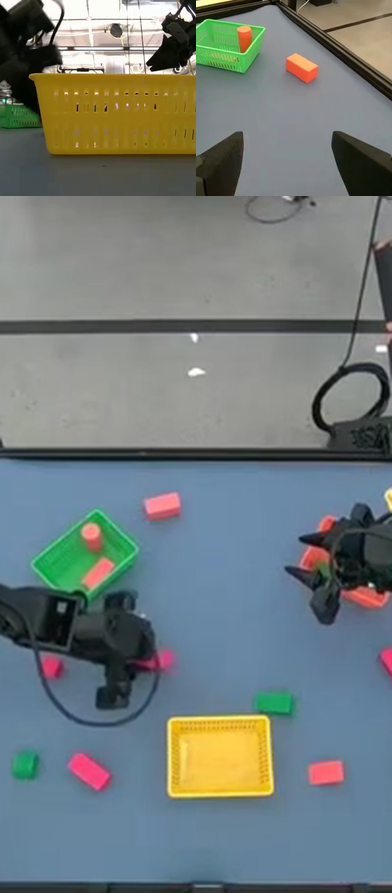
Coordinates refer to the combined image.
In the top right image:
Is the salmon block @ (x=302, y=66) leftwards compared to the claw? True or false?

false

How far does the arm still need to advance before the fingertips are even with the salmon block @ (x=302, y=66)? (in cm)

26.6

